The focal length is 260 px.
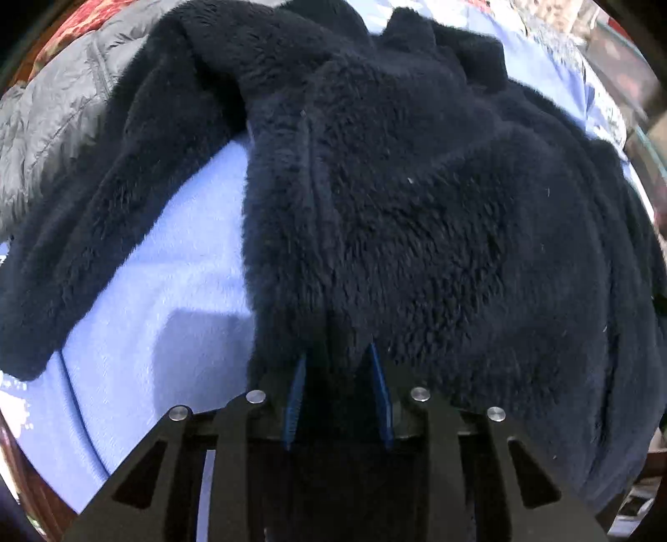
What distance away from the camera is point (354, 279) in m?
0.123

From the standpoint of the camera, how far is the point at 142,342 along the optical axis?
0.107 m

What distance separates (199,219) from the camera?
0.130m

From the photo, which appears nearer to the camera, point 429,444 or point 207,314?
point 429,444

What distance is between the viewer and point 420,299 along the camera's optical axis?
0.399ft

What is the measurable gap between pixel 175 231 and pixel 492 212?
0.191m

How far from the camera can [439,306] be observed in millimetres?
121

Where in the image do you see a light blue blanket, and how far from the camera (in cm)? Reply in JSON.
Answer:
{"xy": [167, 300], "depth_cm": 11.5}

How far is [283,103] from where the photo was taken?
0.138 metres

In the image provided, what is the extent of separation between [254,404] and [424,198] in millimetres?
130

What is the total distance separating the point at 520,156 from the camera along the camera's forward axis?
0.148 m

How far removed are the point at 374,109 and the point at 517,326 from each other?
16.7cm

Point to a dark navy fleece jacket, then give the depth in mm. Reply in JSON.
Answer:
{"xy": [417, 200], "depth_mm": 133}

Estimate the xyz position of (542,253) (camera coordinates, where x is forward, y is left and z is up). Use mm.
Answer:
(130, -140, 20)

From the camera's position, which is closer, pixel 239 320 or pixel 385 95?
pixel 239 320

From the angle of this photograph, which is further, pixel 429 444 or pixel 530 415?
pixel 530 415

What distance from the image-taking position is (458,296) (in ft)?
0.399

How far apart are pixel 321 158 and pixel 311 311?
8.7 cm

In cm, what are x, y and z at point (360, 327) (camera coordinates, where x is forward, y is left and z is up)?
(11.8, -1.2, -2.1)

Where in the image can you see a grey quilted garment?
(45,121)

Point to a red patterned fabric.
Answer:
[71,30]
